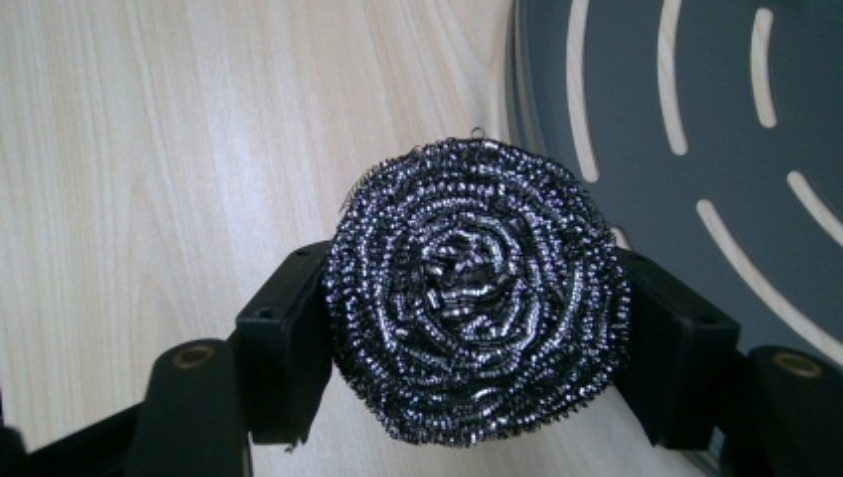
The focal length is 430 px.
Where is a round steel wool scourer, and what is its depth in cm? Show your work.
Pixel: (478, 285)
Edge pixels: (447, 139), (503, 436)
Apparent size = sqrt((503 - 447)**2 + (436 - 139)**2) = 302 px
True size ~ 5.1 cm
Depth = focal length * true size / apparent size = 430 * 5.1 / 302 = 7.3 cm
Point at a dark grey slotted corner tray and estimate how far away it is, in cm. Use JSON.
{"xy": [738, 161], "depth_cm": 18.3}
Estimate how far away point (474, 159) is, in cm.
7.4
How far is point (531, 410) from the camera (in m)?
0.072
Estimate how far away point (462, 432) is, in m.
0.071
